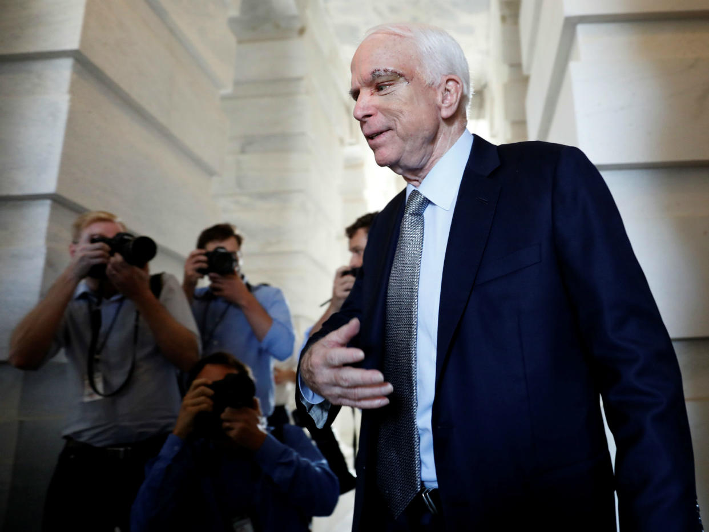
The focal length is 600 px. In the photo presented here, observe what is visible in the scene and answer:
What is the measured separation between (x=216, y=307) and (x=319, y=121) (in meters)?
3.14

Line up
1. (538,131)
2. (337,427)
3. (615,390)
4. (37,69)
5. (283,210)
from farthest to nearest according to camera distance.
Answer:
(337,427)
(283,210)
(538,131)
(37,69)
(615,390)

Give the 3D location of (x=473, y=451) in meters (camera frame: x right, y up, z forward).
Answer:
(0.19, -0.29, 0.94)

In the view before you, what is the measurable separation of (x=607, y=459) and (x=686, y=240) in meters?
0.91

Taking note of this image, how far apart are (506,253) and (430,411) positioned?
0.30 metres

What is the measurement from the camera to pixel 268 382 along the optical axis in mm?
2537

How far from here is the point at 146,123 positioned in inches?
94.3

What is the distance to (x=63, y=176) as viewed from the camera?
73.3 inches

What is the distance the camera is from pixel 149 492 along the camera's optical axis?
1.71m

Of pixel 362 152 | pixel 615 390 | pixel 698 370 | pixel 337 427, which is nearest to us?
pixel 615 390

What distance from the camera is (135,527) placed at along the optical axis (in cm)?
171

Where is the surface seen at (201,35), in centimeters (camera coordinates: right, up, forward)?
(-72, 108, 279)

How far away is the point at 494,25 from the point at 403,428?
16.7ft

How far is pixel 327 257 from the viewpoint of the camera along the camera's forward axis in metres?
5.40

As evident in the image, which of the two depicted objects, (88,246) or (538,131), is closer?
(88,246)

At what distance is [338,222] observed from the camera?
610 cm

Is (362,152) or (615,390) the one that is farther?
(362,152)

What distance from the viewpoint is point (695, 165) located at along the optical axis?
1.67 metres

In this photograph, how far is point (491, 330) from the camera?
38.4 inches

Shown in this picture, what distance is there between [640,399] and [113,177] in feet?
6.14

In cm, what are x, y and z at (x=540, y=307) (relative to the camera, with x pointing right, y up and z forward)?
(30, -7, 96)

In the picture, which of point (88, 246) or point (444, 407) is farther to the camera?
point (88, 246)

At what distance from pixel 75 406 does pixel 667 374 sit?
167cm
